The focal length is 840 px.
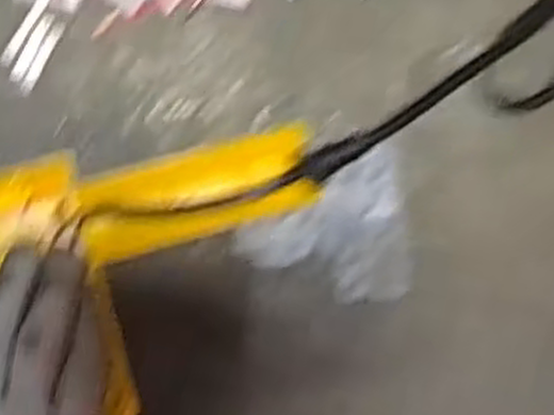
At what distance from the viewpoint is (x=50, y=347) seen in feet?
1.05

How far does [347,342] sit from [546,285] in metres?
0.09

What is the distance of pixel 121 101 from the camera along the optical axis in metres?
0.37

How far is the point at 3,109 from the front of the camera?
363 mm

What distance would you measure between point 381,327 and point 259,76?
0.403 ft

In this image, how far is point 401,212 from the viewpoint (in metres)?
0.39

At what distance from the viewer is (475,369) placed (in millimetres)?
402

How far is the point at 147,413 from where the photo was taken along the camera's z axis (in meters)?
0.37

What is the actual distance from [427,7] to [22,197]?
0.19 m

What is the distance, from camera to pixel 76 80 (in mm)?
368

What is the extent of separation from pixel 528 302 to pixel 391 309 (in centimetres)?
5.7

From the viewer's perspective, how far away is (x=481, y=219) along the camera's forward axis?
40.0cm

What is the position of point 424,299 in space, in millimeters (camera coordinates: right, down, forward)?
(60, 40, 397)

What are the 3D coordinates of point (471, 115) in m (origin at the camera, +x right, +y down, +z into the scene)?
(0.078, -0.039, 0.395)

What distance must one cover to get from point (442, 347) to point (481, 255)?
0.141ft

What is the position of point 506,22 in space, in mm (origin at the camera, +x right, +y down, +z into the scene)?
(93, -79, 398)

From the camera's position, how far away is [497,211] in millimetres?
401

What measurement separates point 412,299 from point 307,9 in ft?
0.44
